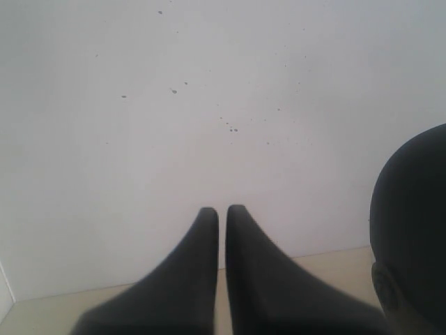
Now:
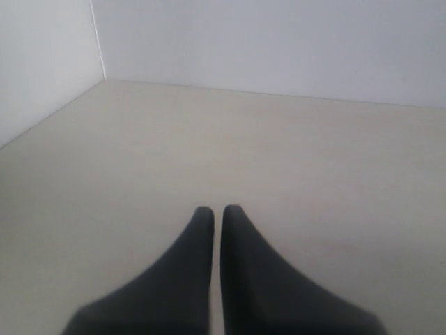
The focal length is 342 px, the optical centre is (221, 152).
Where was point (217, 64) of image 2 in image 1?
[124, 264]
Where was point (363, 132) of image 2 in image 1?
hidden
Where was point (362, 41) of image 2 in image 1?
hidden
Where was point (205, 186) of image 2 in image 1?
out of view
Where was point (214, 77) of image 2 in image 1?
[123, 275]
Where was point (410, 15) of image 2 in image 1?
[265, 203]
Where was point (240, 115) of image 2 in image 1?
hidden
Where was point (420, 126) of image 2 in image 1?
hidden
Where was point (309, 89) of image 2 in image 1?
hidden
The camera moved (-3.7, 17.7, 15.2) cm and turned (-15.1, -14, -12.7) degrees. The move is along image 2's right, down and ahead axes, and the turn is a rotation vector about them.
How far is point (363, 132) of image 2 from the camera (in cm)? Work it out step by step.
Match in image 1: hidden, so can't triangulate
Estimated depth ≈ 54.4 cm
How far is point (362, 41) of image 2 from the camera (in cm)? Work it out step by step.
Match in image 1: hidden, so can't triangulate
Estimated depth ≈ 59.4 cm
